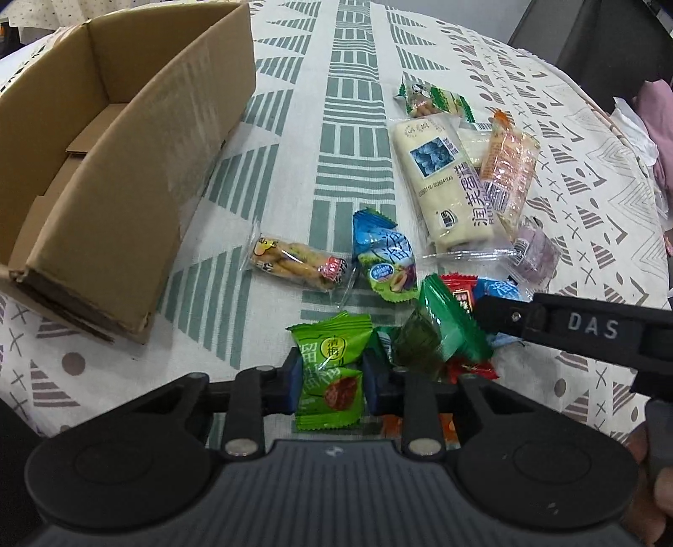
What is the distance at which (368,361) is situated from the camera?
0.394 feet

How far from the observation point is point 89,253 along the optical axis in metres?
0.08

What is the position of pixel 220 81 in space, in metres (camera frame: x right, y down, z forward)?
(-0.062, -0.108, 0.138)

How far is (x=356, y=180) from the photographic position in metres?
0.20

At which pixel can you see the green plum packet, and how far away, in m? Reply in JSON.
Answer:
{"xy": [329, 374], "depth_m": 0.131}

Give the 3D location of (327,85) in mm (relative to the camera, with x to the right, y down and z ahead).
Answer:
(-5, -181, 251)

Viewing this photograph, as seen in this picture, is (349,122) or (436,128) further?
(349,122)

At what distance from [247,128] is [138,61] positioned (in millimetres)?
114

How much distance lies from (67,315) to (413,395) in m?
0.11

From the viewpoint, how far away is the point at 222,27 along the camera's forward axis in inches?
4.54

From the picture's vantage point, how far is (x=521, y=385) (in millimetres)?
164

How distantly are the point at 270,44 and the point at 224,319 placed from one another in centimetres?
32.0

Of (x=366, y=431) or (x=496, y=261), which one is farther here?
(x=496, y=261)

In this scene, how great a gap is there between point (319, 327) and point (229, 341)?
4.8 centimetres

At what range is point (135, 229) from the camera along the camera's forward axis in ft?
0.34

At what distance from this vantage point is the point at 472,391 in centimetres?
8.1

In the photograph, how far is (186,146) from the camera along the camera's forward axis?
12.7cm

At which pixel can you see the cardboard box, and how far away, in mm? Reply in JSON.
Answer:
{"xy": [126, 177], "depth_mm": 90}

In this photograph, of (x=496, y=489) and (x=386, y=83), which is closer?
(x=496, y=489)
